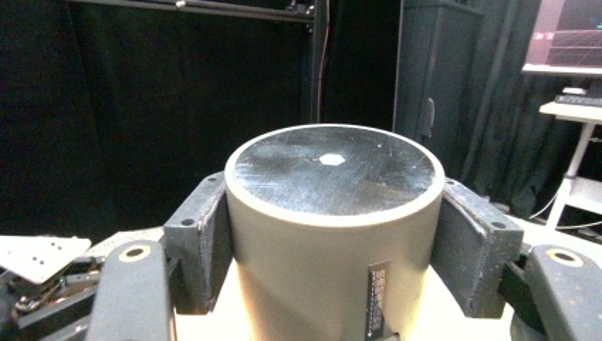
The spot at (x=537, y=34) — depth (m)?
1.418
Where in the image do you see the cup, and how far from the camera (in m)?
(x=334, y=176), 0.083 m
